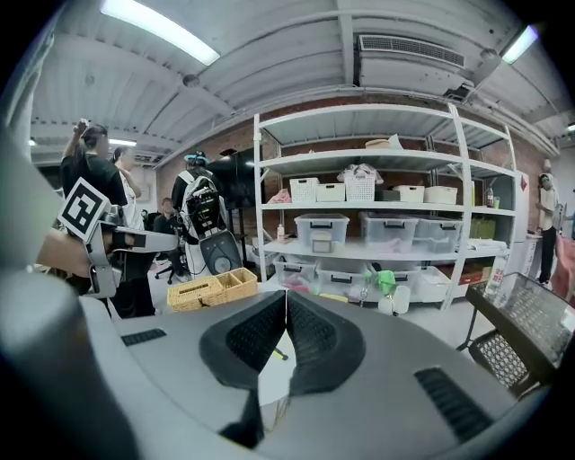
the spot at (261, 267) camera distance: 5 ft
depth at the spot at (204, 266): 3 ft
measured depth of the spot at (236, 188): 5 ft
distance camera to the spot at (330, 162): 4 ft
